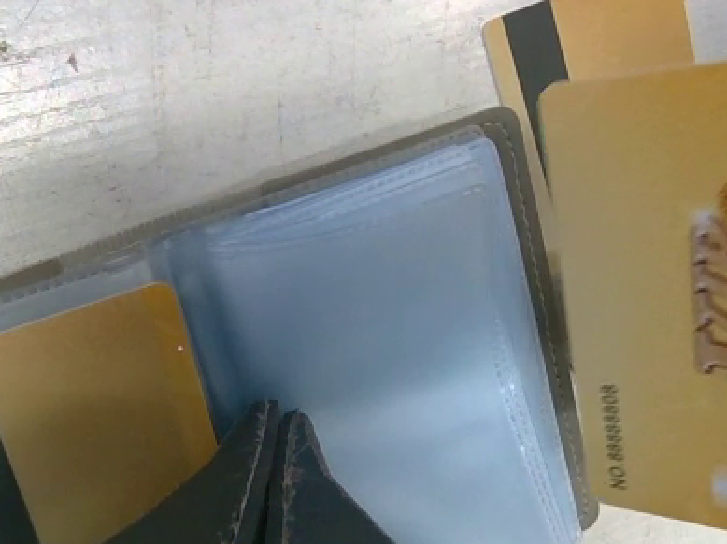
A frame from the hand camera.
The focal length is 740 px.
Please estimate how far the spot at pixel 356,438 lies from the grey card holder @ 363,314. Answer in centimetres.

2.5 cm

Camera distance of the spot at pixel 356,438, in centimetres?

It's roughly 14.9 cm from the lens.

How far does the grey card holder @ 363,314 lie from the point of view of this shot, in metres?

0.146 m from the camera.

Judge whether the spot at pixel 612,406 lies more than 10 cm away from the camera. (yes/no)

yes

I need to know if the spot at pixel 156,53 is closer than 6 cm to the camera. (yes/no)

no

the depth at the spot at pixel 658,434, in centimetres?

13.5 cm or so.

